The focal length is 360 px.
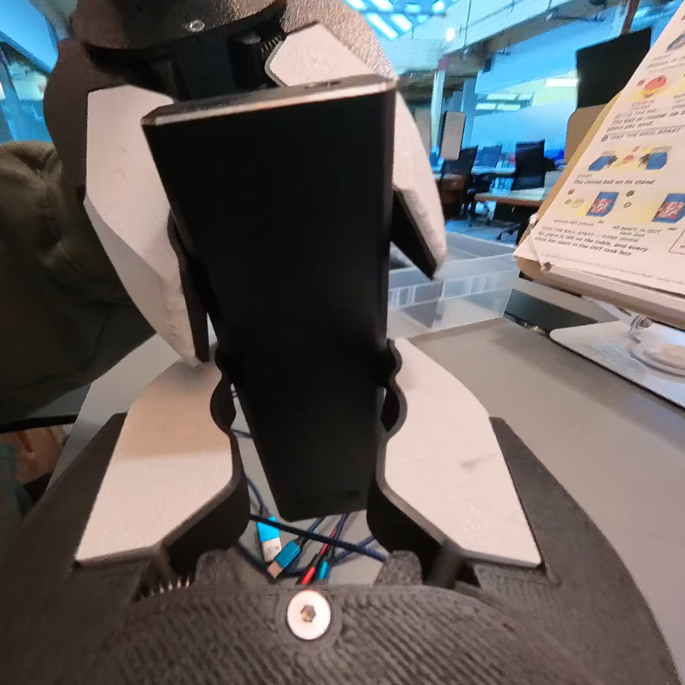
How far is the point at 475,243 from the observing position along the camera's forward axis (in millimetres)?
619

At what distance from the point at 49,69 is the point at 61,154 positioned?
721.9 cm

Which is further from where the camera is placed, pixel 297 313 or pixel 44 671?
pixel 297 313

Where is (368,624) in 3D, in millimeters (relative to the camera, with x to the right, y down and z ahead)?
(3, 38, 47)

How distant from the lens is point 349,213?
0.290 feet

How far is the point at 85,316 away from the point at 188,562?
0.715ft

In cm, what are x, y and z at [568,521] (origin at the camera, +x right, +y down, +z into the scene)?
(4.1, 3.3, 6.9)

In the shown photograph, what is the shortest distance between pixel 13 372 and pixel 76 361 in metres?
0.040

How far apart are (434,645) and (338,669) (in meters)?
0.013

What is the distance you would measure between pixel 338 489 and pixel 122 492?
0.094 m

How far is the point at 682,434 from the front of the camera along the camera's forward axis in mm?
344

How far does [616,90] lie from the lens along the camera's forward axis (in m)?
1.642

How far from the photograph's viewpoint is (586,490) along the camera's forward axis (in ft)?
0.925

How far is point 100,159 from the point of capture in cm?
9.7

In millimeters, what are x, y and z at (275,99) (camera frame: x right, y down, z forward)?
(-14, -48, 74)

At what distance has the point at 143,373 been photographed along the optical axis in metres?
0.414

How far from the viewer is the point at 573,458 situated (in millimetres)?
311

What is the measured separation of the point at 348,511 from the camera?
15.2 centimetres

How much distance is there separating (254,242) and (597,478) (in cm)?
32.3
